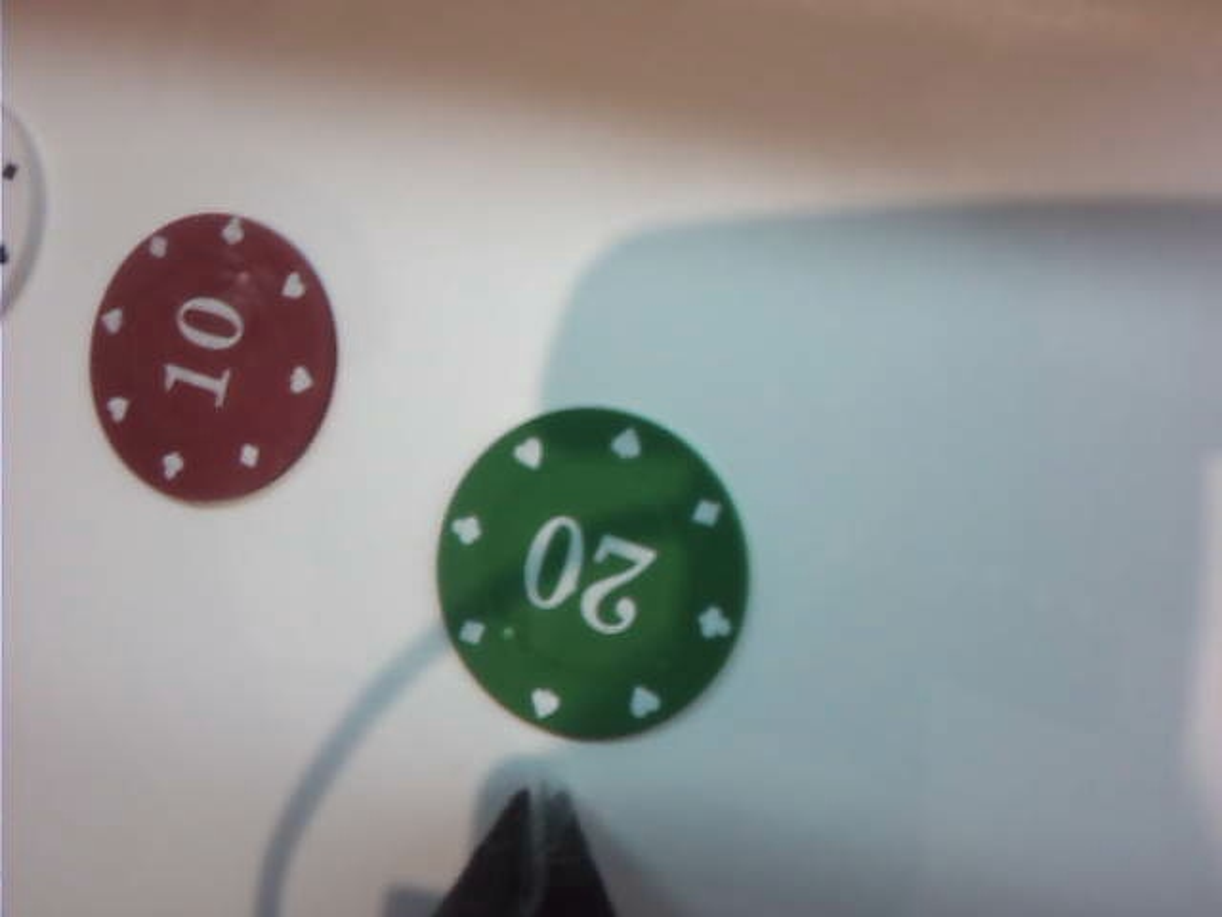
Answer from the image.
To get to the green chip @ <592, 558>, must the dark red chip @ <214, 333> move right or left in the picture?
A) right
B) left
A
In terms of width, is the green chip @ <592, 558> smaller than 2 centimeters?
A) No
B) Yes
A
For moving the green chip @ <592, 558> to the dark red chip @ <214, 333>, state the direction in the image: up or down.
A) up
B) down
A
